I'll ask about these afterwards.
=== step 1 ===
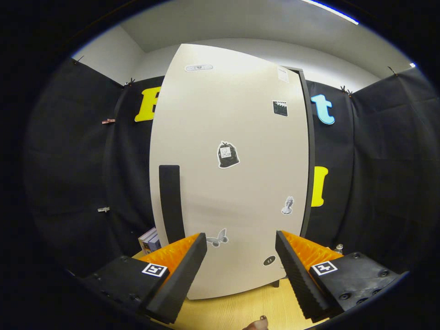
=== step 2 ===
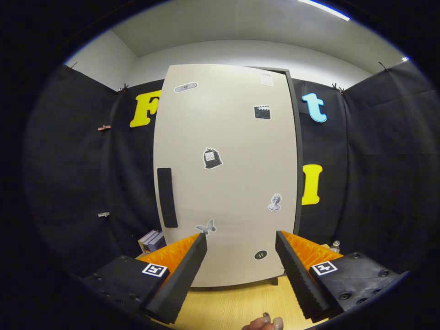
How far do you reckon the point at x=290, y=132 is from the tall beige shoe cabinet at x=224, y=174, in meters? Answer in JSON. {"estimate_m": 0.184}
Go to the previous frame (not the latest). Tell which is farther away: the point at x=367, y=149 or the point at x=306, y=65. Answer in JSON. {"estimate": "point at x=306, y=65"}
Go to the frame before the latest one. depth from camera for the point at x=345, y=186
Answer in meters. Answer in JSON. {"estimate_m": 0.706}
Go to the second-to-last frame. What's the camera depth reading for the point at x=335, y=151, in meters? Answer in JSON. {"estimate_m": 0.719}
